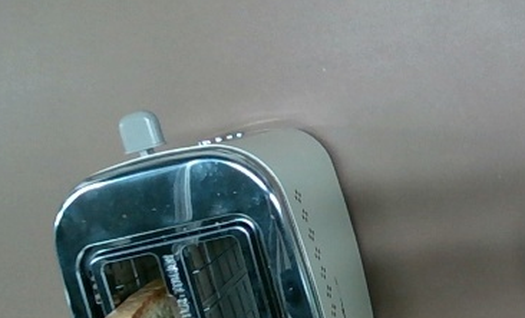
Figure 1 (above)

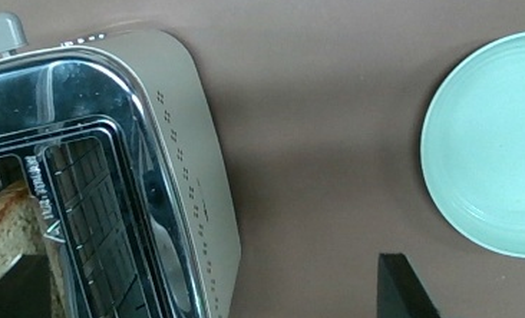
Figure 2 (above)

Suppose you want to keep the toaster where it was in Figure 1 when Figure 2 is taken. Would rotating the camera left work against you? No
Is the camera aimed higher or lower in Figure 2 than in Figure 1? Lower
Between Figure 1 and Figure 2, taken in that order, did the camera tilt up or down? Down
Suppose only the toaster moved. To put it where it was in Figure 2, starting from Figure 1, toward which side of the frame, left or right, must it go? Left
